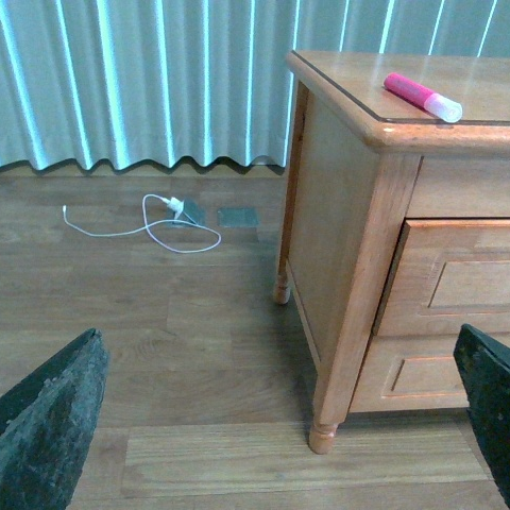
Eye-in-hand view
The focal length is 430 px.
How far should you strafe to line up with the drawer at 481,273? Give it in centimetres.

25.5 cm right

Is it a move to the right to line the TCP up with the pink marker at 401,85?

yes

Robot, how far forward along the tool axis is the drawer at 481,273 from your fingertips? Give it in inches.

12.0 in

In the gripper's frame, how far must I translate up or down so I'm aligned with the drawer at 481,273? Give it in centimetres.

16.6 cm down

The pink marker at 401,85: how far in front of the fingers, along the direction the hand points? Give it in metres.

0.366 m

